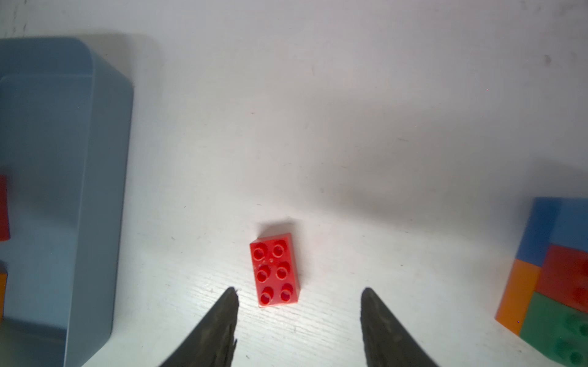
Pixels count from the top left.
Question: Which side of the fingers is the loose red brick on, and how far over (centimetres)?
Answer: 1.7 centimetres left.

